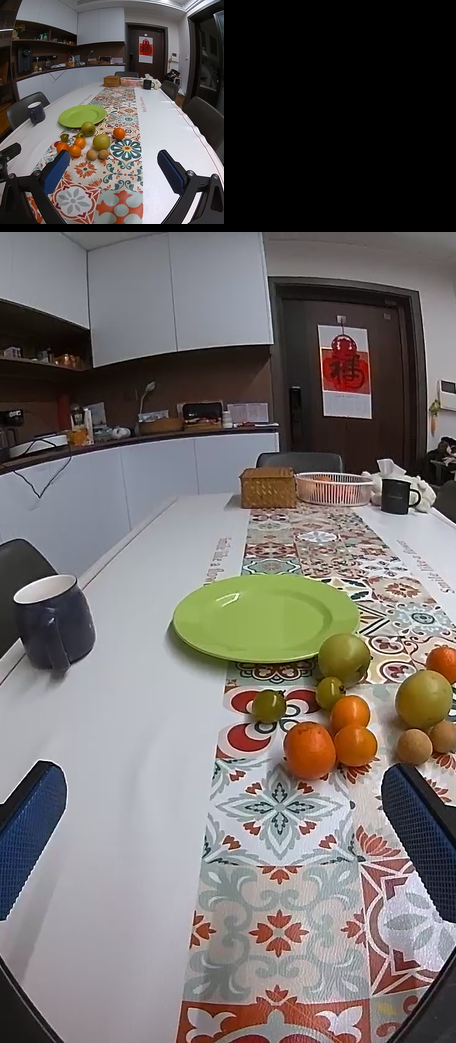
1. Straight-line distance, pixel (66, 47) to the empty green plate at pixel (82, 115), in centimeters?
220cm.
2. Straight-line distance, pixel (127, 58) to pixel (85, 31), in centimeters?
113cm.
3. Straight-line distance, pixel (101, 205) to pixel (87, 98), in centimeters?
66cm.
4. Straight-line distance, pixel (197, 69) to pixel (71, 149), in centimeters?
216cm.
5. Could you estimate how far pixel (197, 69) is from the camera, in centimeters?
135cm.
6. Which one's nearer, pixel (85, 31) or the empty green plate at pixel (82, 115)?
The empty green plate at pixel (82, 115).
